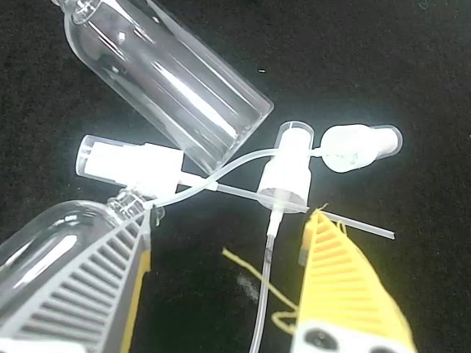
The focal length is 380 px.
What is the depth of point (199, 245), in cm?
17.1
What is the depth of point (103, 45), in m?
0.17
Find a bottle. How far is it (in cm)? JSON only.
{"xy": [187, 91], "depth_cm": 16.4}
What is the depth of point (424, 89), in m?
0.24
